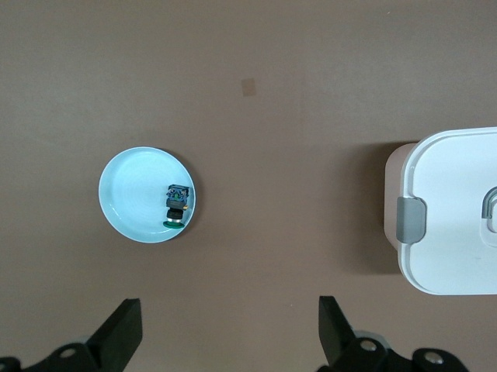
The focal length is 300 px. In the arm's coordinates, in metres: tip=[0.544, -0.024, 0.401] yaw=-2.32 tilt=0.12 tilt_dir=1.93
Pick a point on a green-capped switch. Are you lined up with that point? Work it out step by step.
Green-capped switch: at (177, 206)
Going straight down, the gripper lands at: (257, 179)
Error right in the image ≈ -0.146 m
Error up in the image ≈ -0.043 m
Image right, in the arm's axes = (cos(yaw), sin(yaw)) = (cos(-2.32), sin(-2.32)) = (-0.681, -0.732)
Image up, in the arm's axes = (-sin(yaw), cos(yaw)) = (0.732, -0.681)
Move = error right × image right + error up × image up = -0.146 × (-0.681, -0.732) + (-0.043) × (0.732, -0.681) = (0.068, 0.136) m
Target = tip + move = (0.544, -0.024) + (0.068, 0.136) = (0.612, 0.112) m
Length of the move = √(0.068² + 0.136²) = 0.152 m
Lined up (within 0.02 m)? 0.152 ≥ 0.02, so no
